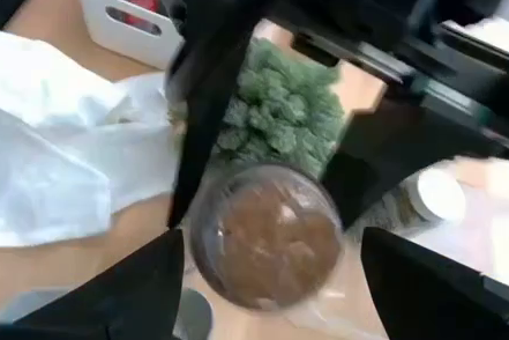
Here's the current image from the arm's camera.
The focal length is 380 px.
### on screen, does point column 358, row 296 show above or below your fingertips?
Below.

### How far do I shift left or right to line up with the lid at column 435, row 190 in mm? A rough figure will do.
162 right

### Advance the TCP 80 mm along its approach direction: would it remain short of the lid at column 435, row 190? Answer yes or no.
Yes.

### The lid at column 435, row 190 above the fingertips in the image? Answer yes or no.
Yes.

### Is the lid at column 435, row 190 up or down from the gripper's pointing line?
down

